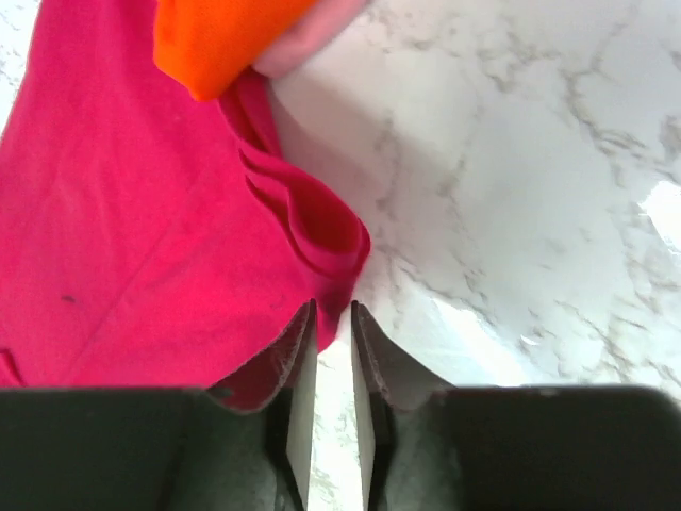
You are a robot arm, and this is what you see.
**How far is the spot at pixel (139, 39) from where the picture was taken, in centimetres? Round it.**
Estimated at 22 centimetres.

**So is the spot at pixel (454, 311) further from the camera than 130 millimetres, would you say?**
yep

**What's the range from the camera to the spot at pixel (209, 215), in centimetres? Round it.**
That's 22 centimetres.

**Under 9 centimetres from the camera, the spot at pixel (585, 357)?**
nope

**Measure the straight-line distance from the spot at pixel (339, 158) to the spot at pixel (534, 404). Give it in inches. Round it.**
Roughly 6 inches in a straight line.

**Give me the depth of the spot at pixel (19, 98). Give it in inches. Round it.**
Roughly 11 inches from the viewpoint.

